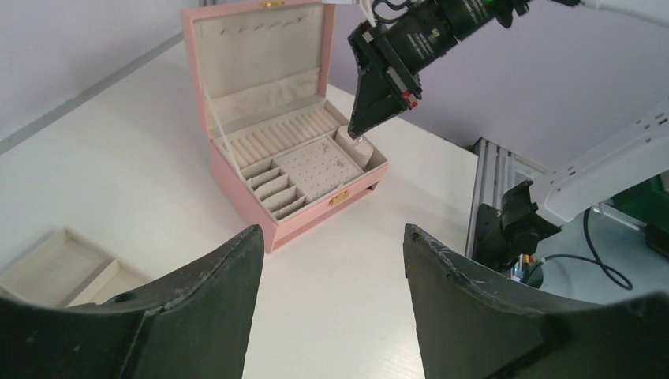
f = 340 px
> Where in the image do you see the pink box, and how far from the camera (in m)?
(284, 157), 0.516 metres
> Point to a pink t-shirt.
can't see any pink t-shirt
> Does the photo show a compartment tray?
yes
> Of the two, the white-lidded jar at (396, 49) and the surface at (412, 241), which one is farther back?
no white-lidded jar in view
